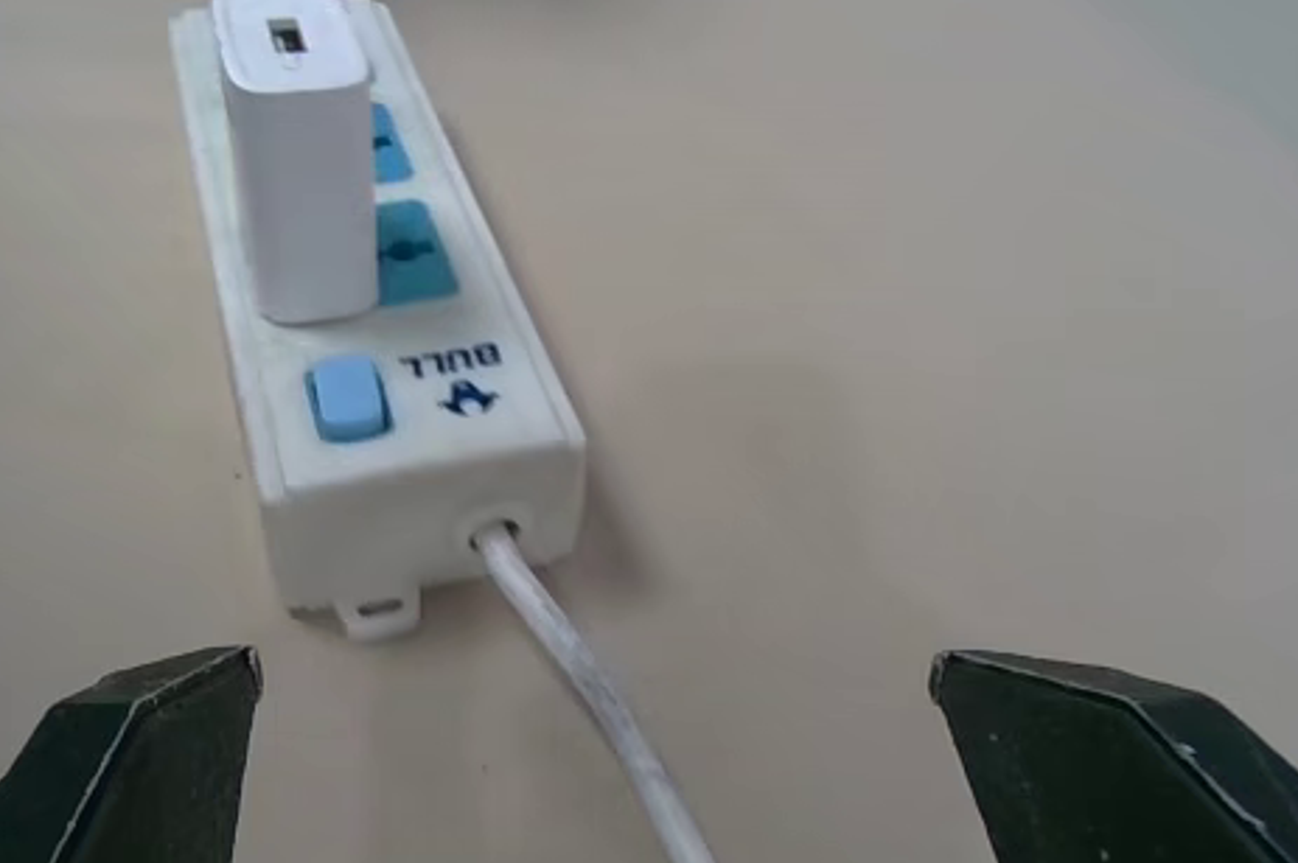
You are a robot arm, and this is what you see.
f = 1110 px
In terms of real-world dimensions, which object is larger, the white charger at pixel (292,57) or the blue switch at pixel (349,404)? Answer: The white charger.
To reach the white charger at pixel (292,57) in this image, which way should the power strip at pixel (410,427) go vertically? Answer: Up.
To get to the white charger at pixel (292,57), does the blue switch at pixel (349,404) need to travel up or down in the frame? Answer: Up.
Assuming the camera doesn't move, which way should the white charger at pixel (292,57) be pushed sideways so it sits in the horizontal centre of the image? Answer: Right.
